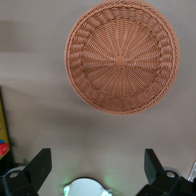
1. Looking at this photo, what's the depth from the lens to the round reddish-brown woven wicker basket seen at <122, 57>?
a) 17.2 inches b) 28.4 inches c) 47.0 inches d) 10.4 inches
a
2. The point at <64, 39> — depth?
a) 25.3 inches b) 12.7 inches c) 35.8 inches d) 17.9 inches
d
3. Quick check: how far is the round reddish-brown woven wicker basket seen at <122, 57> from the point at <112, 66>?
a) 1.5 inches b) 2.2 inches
a
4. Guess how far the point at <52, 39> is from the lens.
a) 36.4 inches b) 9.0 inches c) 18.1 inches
c
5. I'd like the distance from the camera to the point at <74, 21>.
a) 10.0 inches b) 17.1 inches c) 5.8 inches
b
